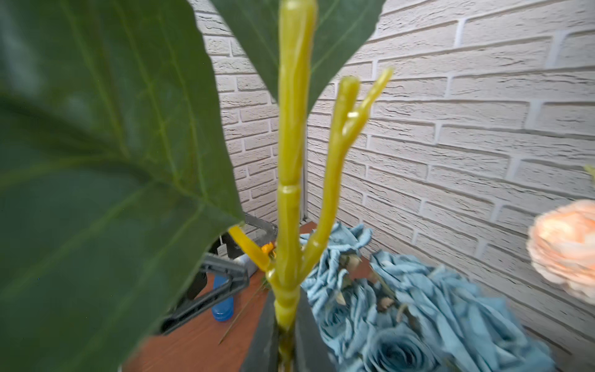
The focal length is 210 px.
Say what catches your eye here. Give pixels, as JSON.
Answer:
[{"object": "blue hydrangea stem", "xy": [290, 192]}]

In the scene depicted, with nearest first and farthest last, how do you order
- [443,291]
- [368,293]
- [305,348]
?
[305,348] < [443,291] < [368,293]

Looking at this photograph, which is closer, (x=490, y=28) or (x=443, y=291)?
(x=443, y=291)

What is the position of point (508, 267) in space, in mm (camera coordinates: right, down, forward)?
(479, 174, 447)

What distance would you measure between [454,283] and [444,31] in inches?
19.21

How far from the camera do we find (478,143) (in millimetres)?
434

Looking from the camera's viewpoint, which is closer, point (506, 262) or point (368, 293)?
point (368, 293)

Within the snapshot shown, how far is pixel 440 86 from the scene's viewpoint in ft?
1.510

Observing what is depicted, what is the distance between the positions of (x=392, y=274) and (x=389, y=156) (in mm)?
481

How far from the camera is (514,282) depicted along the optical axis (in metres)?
0.443

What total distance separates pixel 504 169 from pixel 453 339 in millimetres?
452

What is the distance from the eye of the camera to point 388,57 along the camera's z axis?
53.1cm

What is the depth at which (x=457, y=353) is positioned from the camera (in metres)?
0.124

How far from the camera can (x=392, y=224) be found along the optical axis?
646 millimetres

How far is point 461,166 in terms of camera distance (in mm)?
468

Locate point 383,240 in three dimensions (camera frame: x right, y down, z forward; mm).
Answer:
(325, 184, 689)

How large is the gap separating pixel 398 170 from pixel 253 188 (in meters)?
0.506

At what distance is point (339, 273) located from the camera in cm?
19.2
